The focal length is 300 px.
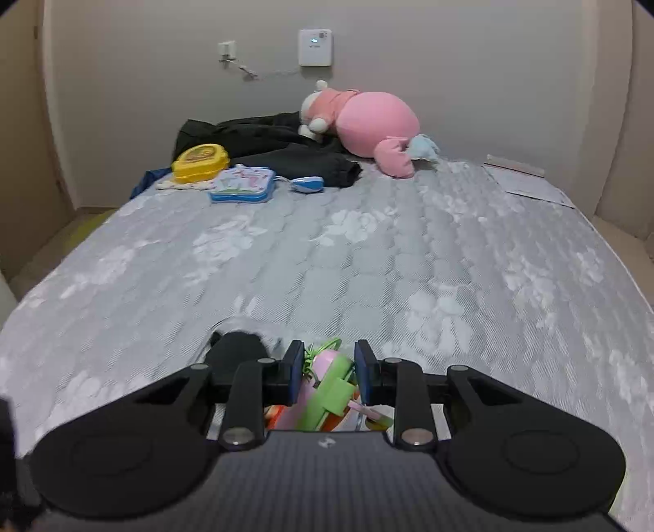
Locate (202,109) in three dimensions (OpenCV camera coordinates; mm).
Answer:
(-570, -764, 1154)

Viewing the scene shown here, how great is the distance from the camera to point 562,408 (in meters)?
0.291

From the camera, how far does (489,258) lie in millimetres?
542

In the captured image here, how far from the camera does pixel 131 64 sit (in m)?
1.012

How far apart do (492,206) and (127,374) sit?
2.887ft

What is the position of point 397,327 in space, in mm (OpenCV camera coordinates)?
(96, 69, 410)

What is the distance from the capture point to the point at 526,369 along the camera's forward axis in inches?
13.67

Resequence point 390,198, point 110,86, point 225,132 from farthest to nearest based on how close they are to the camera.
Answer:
point 110,86 → point 225,132 → point 390,198

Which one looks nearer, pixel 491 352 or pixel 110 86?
pixel 491 352

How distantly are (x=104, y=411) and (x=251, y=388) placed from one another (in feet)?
0.135

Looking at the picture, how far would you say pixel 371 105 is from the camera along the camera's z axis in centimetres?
81.7

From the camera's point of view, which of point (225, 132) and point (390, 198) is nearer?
point (390, 198)

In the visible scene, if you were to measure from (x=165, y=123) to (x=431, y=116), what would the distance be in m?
1.228

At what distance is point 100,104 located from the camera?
1155 mm

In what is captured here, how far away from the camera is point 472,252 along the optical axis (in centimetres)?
55.3

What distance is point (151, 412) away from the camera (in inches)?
2.27

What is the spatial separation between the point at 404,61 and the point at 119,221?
3.545ft

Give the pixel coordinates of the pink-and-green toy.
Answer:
(327,389)
